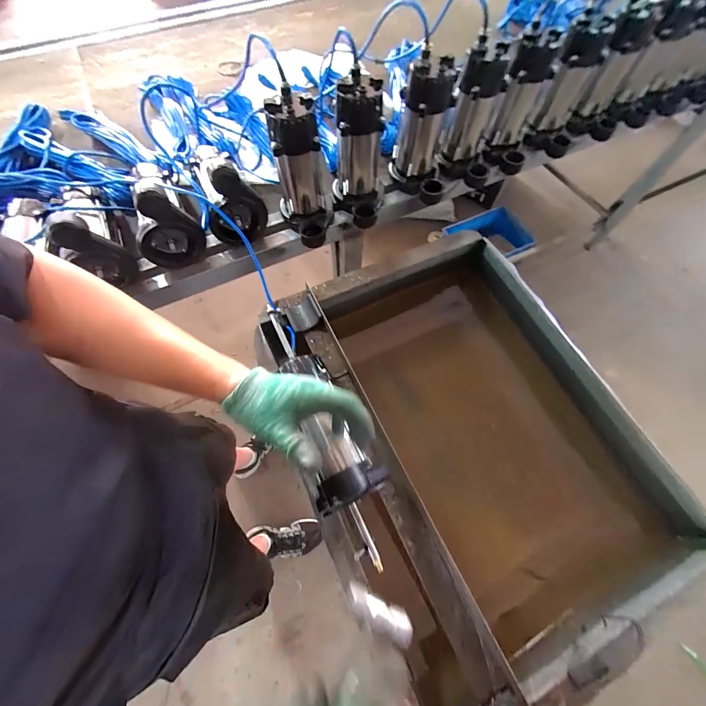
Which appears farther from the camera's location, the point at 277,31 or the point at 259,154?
the point at 277,31

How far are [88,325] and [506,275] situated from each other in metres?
0.762

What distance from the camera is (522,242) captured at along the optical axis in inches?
64.40

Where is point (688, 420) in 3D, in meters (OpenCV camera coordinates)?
(1.550, 0.311, 1.432)

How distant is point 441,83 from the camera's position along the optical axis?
0.585 metres

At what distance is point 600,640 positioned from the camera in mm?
451

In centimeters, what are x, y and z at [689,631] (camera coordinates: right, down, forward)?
(128.9, 106.5, 118.7)

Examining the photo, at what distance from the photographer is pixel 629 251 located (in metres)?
1.693

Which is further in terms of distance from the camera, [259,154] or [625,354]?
[625,354]

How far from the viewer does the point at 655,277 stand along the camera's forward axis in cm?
164.9

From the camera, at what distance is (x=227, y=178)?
0.588 meters

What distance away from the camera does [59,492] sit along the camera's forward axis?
0.212 meters

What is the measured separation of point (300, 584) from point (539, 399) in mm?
1081

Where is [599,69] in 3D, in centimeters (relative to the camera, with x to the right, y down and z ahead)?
(59.5, -68.5, 74.7)

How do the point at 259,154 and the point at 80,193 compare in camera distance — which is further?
the point at 259,154

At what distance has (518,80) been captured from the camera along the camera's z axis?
26.93 inches

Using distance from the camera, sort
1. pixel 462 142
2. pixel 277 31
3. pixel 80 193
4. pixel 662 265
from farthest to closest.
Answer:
pixel 662 265 > pixel 277 31 > pixel 462 142 > pixel 80 193

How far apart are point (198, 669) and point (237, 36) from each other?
2.211 meters

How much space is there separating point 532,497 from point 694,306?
5.289 feet

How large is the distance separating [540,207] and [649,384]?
1.101 metres

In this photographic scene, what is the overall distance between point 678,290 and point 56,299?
2.362m

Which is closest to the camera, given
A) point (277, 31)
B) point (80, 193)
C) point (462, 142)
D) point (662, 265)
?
point (80, 193)

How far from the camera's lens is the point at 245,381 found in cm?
32.4
